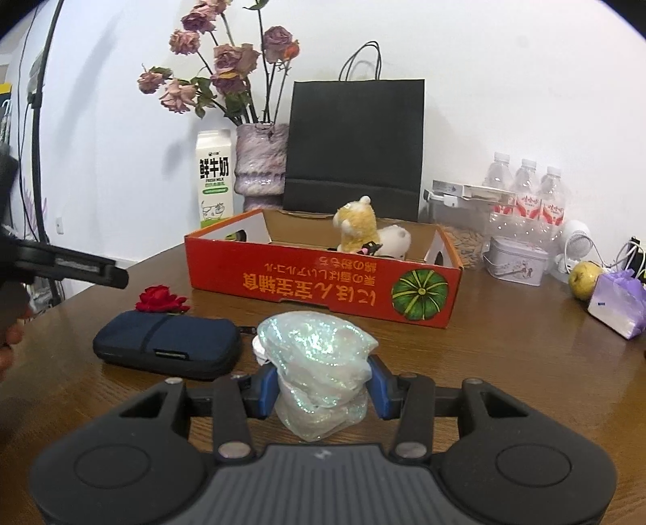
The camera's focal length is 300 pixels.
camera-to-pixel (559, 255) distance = 48.2 cm
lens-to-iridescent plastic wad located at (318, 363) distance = 11.8 cm
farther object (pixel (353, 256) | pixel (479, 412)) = pixel (353, 256)
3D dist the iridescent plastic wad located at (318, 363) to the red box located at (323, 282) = 20.4 cm
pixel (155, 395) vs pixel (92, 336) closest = pixel (155, 395)
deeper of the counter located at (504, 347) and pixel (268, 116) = pixel (268, 116)
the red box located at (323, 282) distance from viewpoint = 31.9 cm
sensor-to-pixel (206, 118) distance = 64.9 cm
